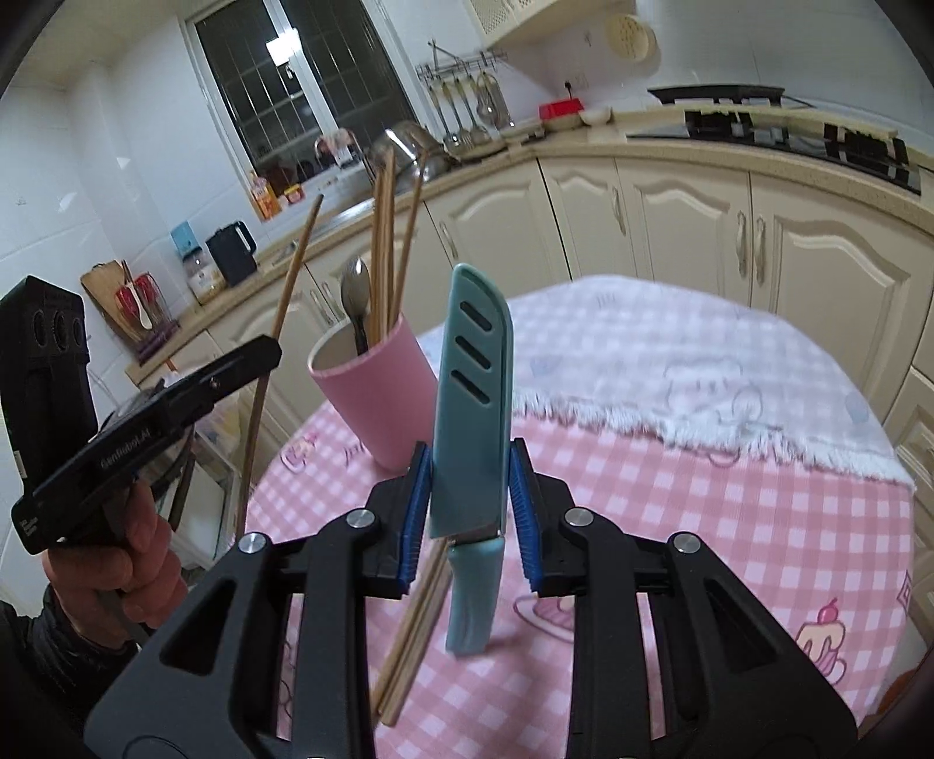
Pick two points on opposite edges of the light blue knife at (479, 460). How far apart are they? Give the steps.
Real size: about 2.2 cm
Endpoints: (434, 458), (508, 462)
Apparent size = sqrt((508 - 434)^2 + (462 - 458)^2) = 74 px
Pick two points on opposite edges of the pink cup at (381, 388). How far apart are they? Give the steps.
Real size: about 7.5 cm
Endpoints: (343, 418), (424, 355)
Apparent size = sqrt((424 - 343)^2 + (418 - 355)^2) = 103 px
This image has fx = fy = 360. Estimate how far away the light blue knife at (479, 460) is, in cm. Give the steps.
Depth = focal length * real size / apparent size = 360 * 2.2 / 74 = 10.7 cm
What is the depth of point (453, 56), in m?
1.267
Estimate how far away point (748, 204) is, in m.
0.482
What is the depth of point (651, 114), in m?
1.066
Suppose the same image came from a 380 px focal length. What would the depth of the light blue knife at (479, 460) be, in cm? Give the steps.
Depth = focal length * real size / apparent size = 380 * 2.2 / 74 = 11.3 cm
